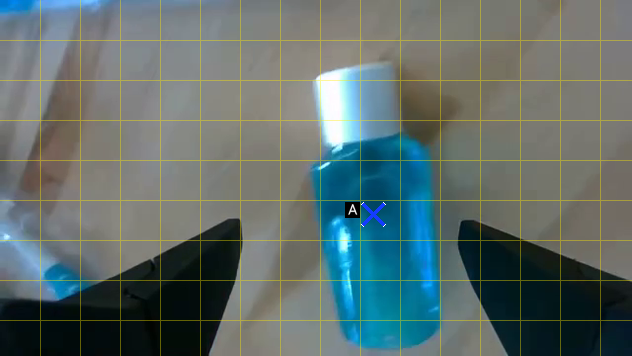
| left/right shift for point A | 6 mm to the right. |
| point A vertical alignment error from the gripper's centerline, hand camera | 13 mm up. |
